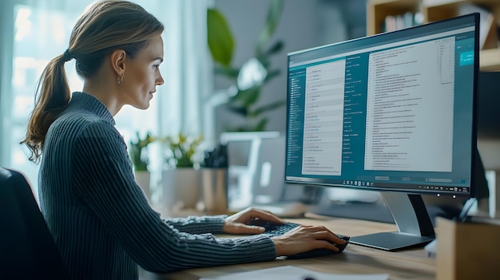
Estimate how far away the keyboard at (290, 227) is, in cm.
114.2
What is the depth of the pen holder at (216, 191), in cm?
192.9
